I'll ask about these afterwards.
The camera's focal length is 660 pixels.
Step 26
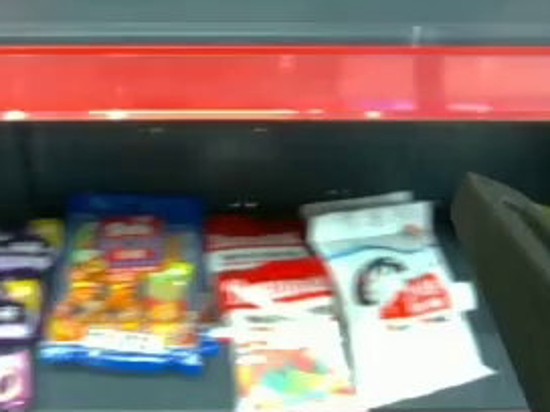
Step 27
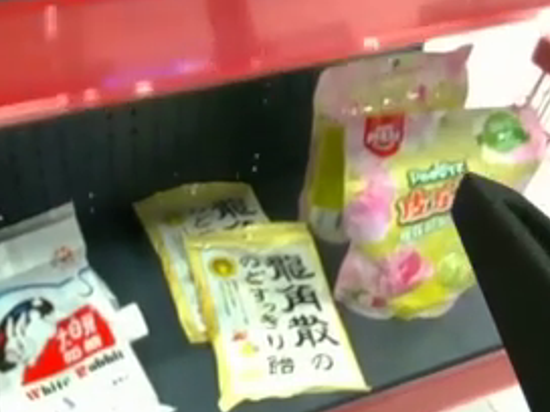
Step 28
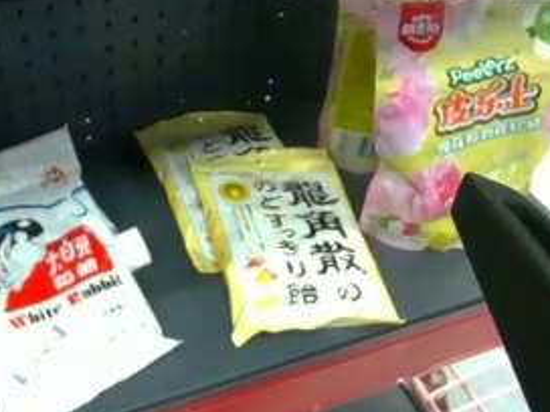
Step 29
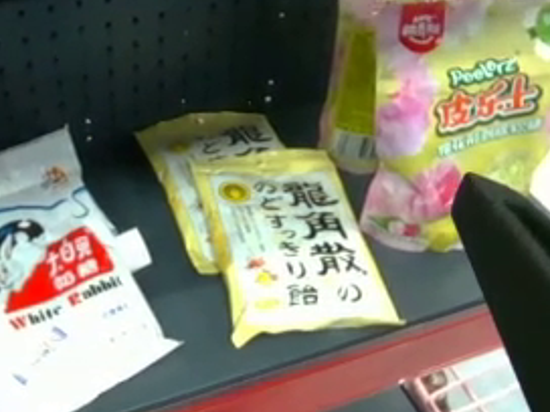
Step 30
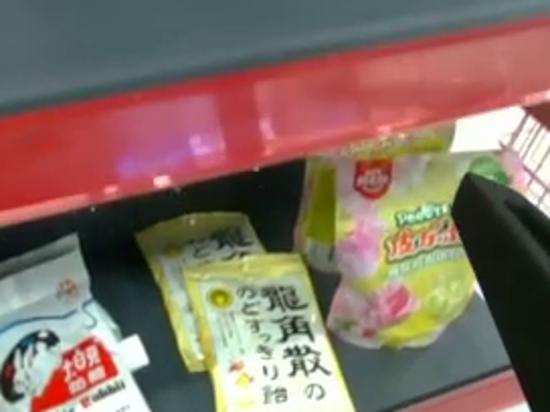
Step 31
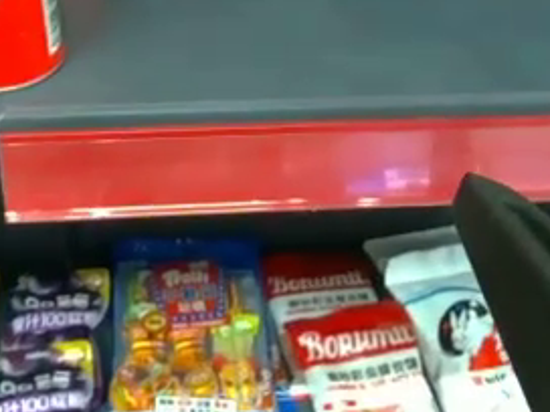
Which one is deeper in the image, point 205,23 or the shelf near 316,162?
point 205,23
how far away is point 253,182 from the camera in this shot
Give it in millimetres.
307 millimetres
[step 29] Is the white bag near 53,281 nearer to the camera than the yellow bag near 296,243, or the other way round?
the white bag
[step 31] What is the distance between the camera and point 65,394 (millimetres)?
608 millimetres
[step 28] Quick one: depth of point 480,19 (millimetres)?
521 millimetres
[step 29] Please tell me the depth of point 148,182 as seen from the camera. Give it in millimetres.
604 millimetres
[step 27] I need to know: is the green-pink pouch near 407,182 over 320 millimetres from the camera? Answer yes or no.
yes
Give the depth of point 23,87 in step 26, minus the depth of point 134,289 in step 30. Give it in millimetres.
-342 millimetres
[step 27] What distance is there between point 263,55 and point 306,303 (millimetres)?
406 millimetres
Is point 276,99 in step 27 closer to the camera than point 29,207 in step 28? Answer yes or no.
no
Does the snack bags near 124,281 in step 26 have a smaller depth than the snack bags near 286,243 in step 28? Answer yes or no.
no
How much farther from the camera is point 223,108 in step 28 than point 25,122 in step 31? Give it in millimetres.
410 millimetres
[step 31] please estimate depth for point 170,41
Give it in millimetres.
345 millimetres
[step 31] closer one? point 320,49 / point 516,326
point 516,326
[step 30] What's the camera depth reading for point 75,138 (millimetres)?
250 millimetres
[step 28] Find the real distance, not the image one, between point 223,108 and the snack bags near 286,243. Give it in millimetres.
205 millimetres
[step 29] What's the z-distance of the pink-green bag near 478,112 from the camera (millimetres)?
538 millimetres
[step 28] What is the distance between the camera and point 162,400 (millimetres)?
457 millimetres
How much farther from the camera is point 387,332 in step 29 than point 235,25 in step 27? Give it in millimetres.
280 millimetres
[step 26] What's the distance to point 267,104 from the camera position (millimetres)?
376 millimetres
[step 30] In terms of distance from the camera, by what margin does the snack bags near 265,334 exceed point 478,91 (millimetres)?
319 millimetres
